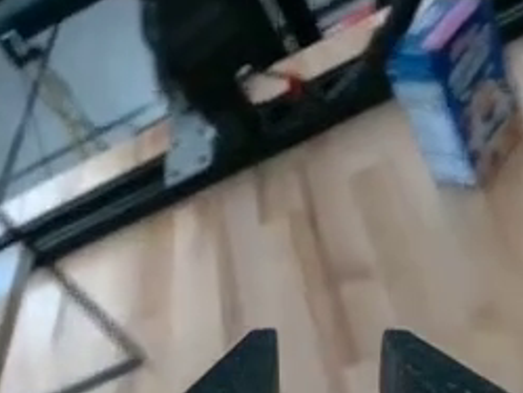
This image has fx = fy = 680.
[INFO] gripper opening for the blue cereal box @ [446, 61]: 8.0 cm
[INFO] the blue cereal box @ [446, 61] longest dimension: 13.6 cm
